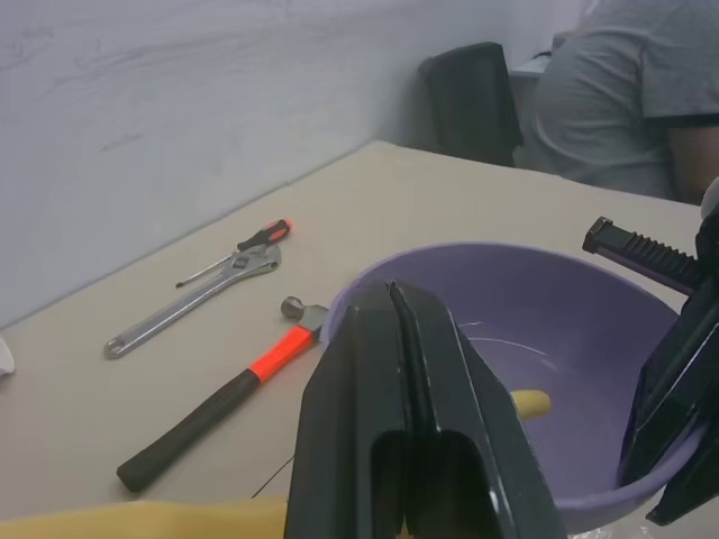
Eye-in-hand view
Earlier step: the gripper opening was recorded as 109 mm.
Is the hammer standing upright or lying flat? The hammer is lying flat on the table.
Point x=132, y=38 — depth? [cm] 50.8
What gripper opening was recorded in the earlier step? The recorded gripper opening was 109 mm.
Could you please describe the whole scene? A pale table beside a light wall holds a hammer, an adjustable wrench, a screwdriver and a large purple bowl with a yellow item visible inside it. Dark gripper parts occupy the foreground, and something yellow lies along the bottom edge. In the background, a person in a grey shirt is partly visible near a dark chair back.
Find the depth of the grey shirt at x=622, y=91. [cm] 77.1
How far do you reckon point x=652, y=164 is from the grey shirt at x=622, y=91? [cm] 14.6
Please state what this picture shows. The picture shows a robotic gripper in front of a purple bowl on a pale table, with a hammer, an adjustable wrench and a screwdriver lying nearby.
